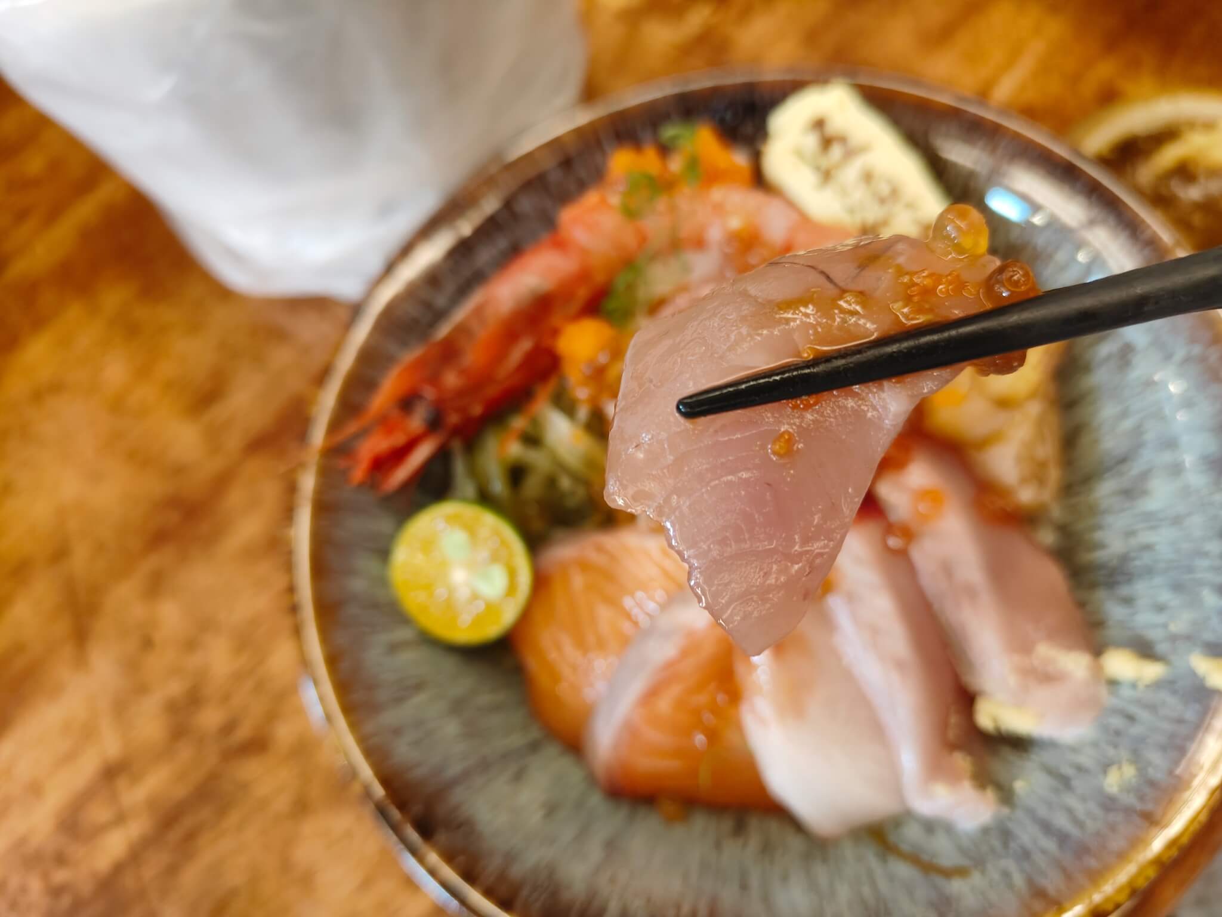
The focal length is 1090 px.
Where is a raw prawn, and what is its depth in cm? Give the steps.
Pixel: (571, 286)
Edge pixels: (333, 440), (750, 176)
Apparent size = sqrt((750 - 333)^2 + (440 - 176)^2) = 494 px
Real size: about 9.8 cm
Distance from the camera = focal length * real size / apparent size = 1090 * 9.8 / 494 = 21.6 cm
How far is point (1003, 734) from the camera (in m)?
0.182
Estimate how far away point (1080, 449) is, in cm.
19.3
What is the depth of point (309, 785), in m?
0.214
